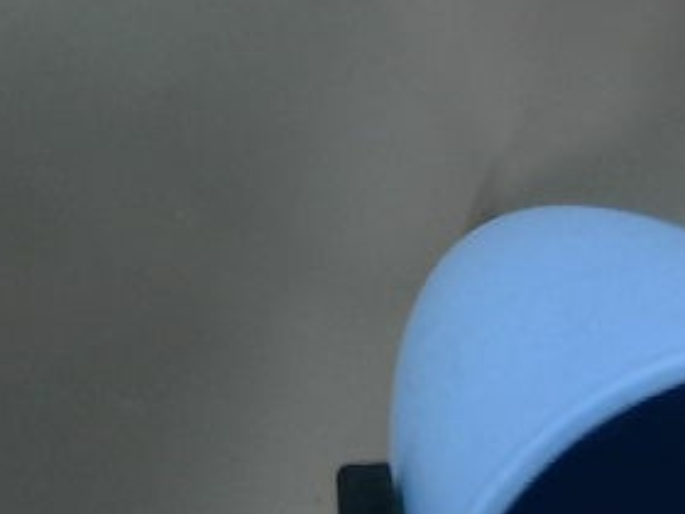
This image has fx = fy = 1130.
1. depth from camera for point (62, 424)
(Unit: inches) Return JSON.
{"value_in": 10}
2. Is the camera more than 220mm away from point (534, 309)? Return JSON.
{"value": false}
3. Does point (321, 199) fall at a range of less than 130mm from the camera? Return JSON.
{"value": false}
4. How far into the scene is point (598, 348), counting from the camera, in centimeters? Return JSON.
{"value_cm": 14}
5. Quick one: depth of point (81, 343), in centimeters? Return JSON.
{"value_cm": 25}
